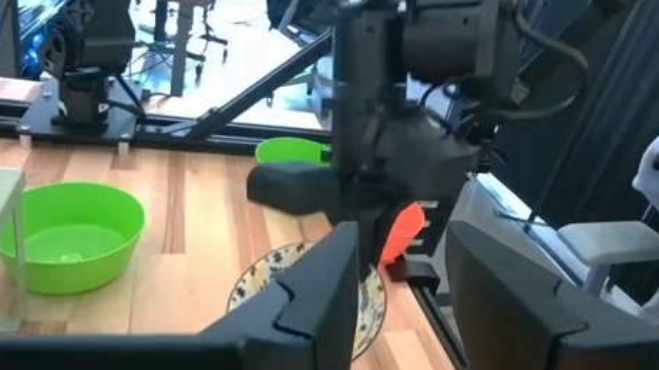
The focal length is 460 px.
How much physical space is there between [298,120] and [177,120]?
208 mm

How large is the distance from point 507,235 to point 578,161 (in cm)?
51.2

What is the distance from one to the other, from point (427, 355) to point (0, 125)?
56.7 cm

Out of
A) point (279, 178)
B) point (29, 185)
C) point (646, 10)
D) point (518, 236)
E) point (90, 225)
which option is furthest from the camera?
point (518, 236)

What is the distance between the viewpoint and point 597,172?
6.956 feet

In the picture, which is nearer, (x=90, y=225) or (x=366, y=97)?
(x=366, y=97)

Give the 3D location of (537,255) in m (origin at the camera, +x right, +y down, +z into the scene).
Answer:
(1.028, 0.348, 2.221)

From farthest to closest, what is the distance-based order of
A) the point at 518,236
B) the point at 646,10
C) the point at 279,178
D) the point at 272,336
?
1. the point at 518,236
2. the point at 646,10
3. the point at 279,178
4. the point at 272,336

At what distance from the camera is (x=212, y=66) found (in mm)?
3490

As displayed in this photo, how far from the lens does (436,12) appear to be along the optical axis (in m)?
0.291

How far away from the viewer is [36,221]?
44.5cm

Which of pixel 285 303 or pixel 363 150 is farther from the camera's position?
pixel 363 150

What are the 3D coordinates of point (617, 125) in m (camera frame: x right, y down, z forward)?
(1.318, -0.270, 2.002)

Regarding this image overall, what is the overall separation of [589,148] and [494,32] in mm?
2207

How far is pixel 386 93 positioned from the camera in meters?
0.318

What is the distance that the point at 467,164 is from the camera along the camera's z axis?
0.319m

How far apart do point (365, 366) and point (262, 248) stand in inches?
6.80

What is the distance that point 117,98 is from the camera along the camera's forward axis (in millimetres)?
650

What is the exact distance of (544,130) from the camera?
238.1 cm

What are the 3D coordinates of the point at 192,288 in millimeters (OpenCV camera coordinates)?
(-126, 95, 441)

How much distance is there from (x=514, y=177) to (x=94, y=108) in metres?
2.426

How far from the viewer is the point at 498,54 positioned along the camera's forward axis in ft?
0.919
